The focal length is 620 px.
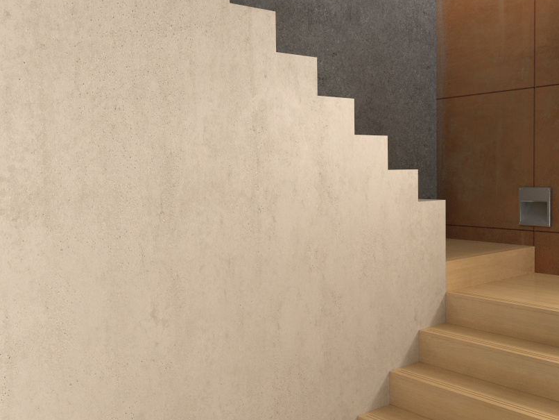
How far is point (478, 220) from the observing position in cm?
458

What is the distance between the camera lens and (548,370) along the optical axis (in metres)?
2.91

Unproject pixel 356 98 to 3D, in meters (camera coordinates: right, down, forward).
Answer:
(0.53, -0.76, 4.24)

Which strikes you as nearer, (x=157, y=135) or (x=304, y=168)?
(x=157, y=135)

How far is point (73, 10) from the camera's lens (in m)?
2.17

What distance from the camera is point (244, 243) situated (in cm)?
269

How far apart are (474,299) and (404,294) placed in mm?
417

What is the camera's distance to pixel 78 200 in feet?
7.25

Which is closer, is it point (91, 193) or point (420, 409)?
point (91, 193)

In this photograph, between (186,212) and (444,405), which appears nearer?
(186,212)

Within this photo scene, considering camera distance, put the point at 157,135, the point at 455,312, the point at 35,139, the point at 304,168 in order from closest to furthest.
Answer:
the point at 35,139 < the point at 157,135 < the point at 304,168 < the point at 455,312

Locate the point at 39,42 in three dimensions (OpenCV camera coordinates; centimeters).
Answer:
(-83, -58, 210)

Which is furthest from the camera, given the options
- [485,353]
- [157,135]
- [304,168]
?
[485,353]

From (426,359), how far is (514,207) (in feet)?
4.86

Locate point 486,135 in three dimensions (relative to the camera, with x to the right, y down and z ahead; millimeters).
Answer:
(1497, -543, 4488)

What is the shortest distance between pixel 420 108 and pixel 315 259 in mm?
2184

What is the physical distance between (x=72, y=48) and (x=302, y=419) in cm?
195

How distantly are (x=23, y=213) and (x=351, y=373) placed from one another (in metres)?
1.83

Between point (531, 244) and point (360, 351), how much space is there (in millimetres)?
1770

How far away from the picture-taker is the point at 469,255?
3845mm

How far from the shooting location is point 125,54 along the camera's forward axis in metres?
2.30

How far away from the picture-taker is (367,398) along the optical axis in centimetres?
324

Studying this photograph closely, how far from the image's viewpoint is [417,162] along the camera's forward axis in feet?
15.4
